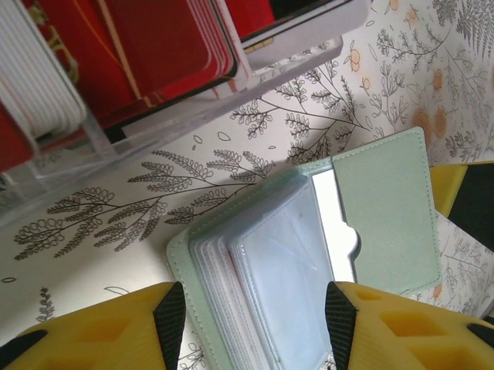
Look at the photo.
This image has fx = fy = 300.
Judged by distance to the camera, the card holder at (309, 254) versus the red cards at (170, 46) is farther.
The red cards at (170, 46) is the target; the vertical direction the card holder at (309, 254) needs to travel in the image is up.
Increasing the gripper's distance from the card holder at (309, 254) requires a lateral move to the left.
